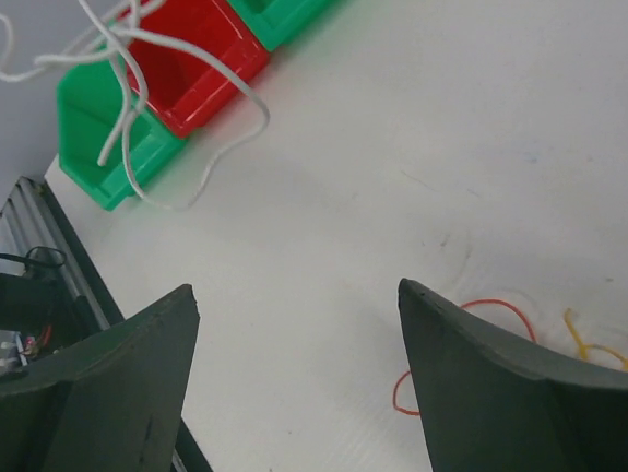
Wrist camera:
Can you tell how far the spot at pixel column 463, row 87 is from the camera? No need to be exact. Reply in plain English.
29 centimetres from the camera.
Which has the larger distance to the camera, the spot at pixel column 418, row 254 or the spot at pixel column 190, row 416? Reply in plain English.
The spot at pixel column 190, row 416 is further.
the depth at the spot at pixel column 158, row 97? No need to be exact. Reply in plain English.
Around 44 centimetres.
